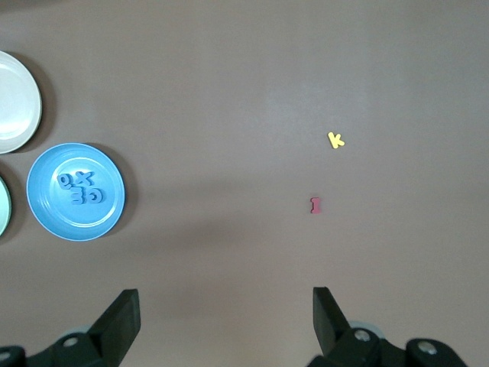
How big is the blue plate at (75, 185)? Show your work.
Real size ≈ 19.7 cm
Opposite edges: (75, 143), (75, 240)
Apparent size = 240 − 143 = 97 px
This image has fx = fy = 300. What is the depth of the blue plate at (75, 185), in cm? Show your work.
Distance = focal length × real size ÷ apparent size = 300 × 19.7 ÷ 97 = 60.9 cm
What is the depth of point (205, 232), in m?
0.614
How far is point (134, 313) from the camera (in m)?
0.144
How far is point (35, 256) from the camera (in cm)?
63.1
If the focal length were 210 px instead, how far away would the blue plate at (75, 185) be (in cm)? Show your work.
Distance = focal length × real size ÷ apparent size = 210 × 19.7 ÷ 97 = 42.6 cm
